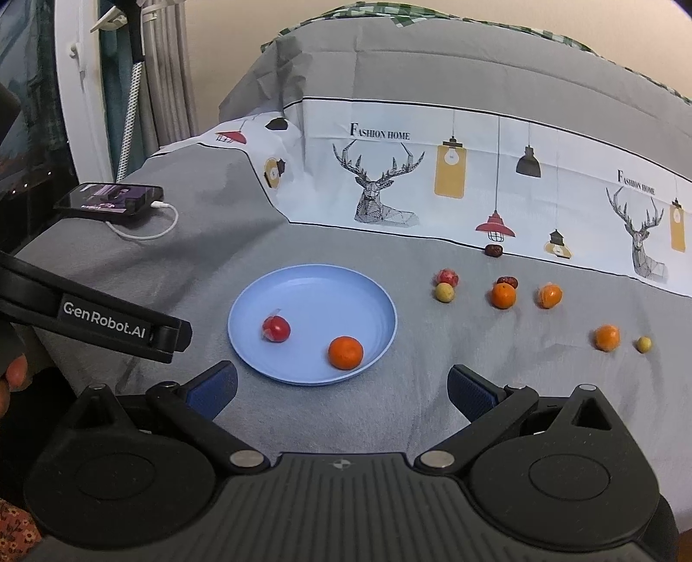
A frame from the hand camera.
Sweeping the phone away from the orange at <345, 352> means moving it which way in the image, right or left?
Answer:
left
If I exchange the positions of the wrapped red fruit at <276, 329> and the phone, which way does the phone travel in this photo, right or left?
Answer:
right
